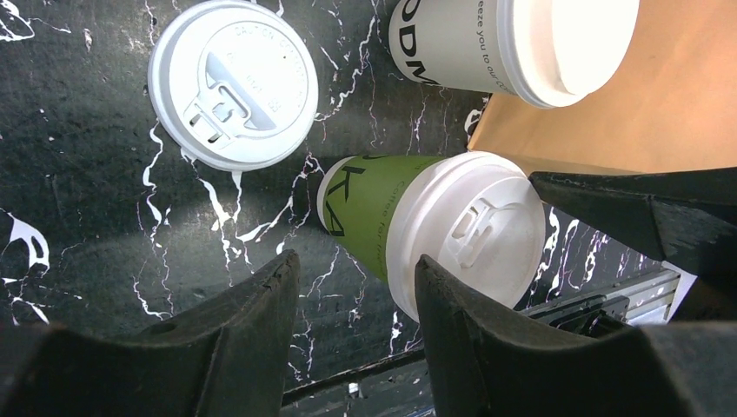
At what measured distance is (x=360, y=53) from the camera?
0.797 feet

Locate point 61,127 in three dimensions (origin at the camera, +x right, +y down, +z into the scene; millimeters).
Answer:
(-140, -40, 173)

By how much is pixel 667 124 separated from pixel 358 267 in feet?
0.690

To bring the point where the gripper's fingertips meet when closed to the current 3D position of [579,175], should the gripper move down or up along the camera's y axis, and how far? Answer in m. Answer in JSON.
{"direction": "up", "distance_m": 0.033}

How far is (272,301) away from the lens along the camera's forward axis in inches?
4.02

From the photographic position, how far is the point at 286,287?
0.120 meters

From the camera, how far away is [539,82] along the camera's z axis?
172mm

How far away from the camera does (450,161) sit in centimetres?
16.1

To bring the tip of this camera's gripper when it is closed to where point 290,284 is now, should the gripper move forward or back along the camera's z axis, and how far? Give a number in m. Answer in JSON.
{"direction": "back", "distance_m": 0.022}

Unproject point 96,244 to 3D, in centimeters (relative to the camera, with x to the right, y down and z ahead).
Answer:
(-13.7, 1.7, 19.2)

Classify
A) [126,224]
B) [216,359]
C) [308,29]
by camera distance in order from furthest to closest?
[308,29] > [126,224] > [216,359]

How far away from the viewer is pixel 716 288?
0.466 feet

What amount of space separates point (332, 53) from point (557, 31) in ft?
0.425

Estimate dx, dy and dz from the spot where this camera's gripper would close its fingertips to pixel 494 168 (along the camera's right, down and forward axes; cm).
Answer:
(6.0, -3.7, 1.3)

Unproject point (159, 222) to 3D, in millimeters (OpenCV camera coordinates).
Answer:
(-111, 6, 206)

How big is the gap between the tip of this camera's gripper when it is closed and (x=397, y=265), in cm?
2.0

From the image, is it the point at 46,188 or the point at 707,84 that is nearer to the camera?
the point at 46,188

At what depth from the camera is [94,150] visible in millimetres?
182

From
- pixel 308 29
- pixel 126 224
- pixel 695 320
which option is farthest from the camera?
pixel 308 29

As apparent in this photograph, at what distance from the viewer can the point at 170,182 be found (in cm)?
20.4

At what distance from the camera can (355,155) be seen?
260 millimetres

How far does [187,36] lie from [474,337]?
0.183 meters

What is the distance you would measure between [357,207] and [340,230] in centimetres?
2.6

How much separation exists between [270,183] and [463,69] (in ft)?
0.428

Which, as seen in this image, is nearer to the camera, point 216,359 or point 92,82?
point 216,359

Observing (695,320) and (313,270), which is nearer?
(695,320)

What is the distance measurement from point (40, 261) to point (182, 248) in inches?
2.53
